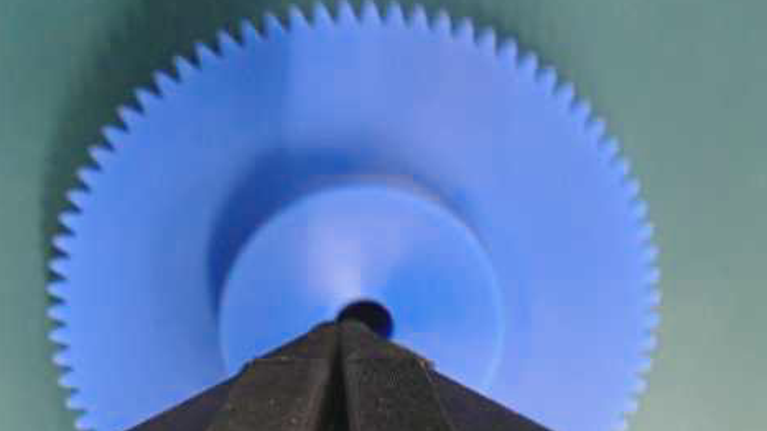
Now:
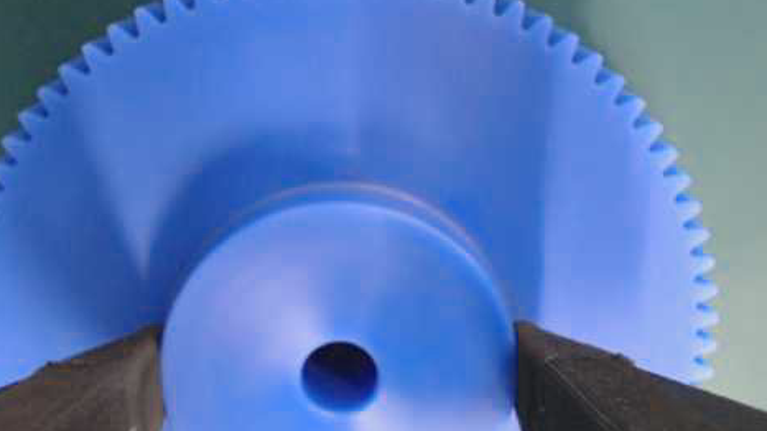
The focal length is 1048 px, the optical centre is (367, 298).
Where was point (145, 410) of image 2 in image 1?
moved
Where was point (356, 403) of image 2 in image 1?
hidden
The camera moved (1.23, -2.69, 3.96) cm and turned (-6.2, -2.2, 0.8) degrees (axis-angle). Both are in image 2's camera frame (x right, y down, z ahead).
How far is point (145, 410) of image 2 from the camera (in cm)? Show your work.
Match in image 1: it moved, so can't triangulate
Estimated depth ~ 16.0 cm
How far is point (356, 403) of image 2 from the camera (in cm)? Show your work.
Match in image 1: hidden, so can't triangulate
Estimated depth ~ 16.3 cm
